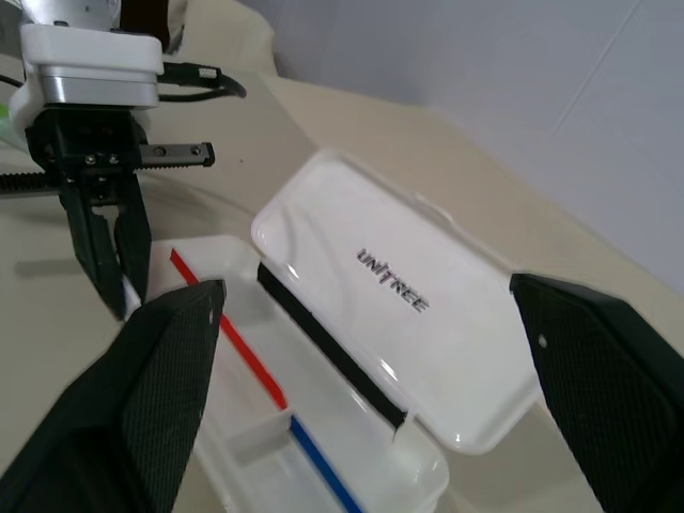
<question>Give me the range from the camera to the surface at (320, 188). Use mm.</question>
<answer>Approximately 299 mm.</answer>
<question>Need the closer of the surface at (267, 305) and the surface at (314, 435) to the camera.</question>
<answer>That would be the surface at (314, 435).</answer>
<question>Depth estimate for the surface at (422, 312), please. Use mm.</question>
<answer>Somewhere near 243 mm.</answer>
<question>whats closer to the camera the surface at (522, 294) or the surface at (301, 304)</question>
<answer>That would be the surface at (522, 294).</answer>
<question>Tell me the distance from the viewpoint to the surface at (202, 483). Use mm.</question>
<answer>177 mm.</answer>
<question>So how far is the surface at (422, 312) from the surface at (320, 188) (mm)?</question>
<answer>It's about 115 mm.</answer>
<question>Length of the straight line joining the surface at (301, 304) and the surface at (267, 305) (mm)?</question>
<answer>I'd say 24 mm.</answer>
